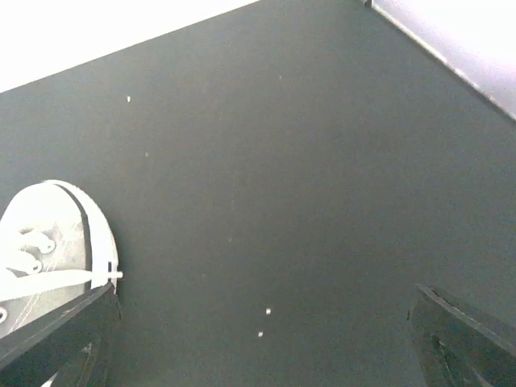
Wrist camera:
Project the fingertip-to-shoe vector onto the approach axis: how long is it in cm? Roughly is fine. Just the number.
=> 10
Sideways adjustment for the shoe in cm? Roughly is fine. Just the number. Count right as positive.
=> -14
